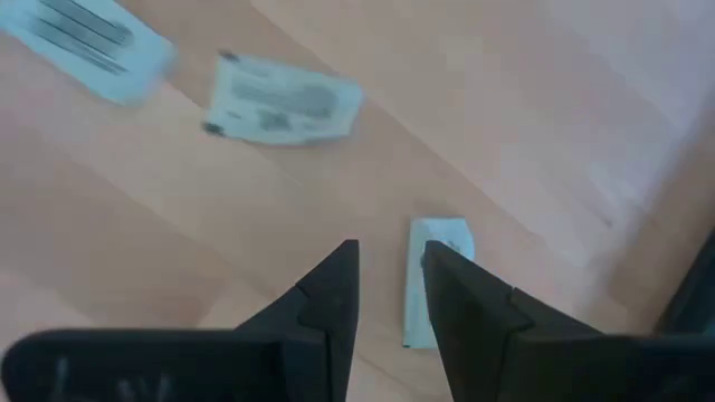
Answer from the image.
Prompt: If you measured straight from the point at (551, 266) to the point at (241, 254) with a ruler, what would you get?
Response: Around 13.4 cm.

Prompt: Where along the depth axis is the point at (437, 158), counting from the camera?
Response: Around 15.3 cm.

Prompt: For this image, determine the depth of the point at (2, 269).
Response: Around 12.8 cm.

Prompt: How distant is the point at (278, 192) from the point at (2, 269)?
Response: Around 10.1 cm.

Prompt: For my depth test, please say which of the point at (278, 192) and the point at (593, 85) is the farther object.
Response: The point at (593, 85).

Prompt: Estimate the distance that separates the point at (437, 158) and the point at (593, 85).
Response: Around 8.3 cm.

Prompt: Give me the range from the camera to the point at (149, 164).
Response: Around 13.6 cm.

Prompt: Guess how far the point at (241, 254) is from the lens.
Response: Around 14.1 cm.

